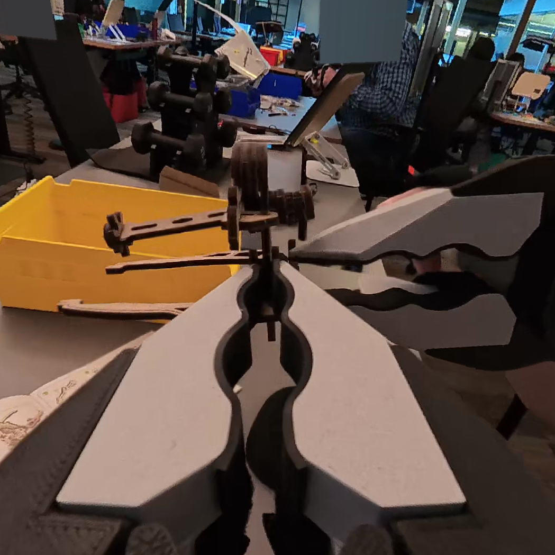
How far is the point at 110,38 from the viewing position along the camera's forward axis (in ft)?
13.819

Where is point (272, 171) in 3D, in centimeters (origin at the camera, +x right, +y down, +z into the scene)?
(-1.8, -32.4, 134.3)

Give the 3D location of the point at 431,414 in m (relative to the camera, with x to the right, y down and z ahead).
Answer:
(0.029, 0.026, 0.078)

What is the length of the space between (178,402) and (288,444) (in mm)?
23

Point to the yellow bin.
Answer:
[70,237]

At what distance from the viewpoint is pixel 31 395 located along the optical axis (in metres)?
0.397

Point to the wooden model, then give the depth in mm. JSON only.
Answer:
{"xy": [246, 220], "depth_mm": 138}

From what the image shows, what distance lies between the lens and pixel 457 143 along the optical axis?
4.726 meters

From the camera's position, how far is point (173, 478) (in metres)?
0.066

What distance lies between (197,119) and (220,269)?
0.725 m

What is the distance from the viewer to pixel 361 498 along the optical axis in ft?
0.207

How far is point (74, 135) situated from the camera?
1138 millimetres

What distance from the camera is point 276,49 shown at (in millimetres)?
3919

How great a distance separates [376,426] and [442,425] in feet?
0.038

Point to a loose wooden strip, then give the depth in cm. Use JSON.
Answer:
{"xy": [119, 308], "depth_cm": 16.2}

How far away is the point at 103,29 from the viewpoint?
4077mm
